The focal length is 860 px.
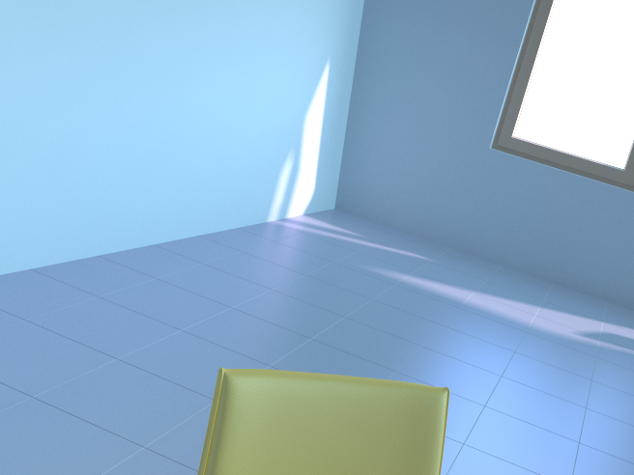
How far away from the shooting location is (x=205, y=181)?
4241 millimetres

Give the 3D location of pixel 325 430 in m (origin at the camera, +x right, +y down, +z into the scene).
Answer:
(0.01, 0.26, 1.17)

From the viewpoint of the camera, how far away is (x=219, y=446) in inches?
43.2

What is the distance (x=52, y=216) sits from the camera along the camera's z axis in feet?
10.9

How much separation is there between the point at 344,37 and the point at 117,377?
3399 mm

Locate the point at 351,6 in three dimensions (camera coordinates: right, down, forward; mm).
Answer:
(220, -1497, 5470)

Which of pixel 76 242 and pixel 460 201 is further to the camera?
pixel 460 201

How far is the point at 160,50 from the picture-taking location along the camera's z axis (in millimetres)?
3549

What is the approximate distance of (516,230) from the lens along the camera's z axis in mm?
5505

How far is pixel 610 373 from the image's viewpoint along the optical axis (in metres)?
3.92

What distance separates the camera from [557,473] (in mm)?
2741

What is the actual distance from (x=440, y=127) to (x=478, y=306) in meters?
1.59

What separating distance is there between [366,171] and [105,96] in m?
2.74

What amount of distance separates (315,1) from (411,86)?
3.39 feet

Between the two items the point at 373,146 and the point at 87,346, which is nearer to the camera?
the point at 87,346

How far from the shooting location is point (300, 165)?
5192 millimetres

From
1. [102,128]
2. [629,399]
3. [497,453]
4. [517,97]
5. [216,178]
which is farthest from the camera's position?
[517,97]

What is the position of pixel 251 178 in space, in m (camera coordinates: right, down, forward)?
(-0.35, -0.32, 4.67)

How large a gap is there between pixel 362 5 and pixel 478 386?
10.5 ft

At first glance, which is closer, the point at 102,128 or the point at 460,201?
the point at 102,128

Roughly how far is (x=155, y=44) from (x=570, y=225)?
3.03m

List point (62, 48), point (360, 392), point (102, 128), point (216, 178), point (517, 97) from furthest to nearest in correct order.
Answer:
point (517, 97) → point (216, 178) → point (102, 128) → point (62, 48) → point (360, 392)

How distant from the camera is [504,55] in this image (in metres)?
5.39
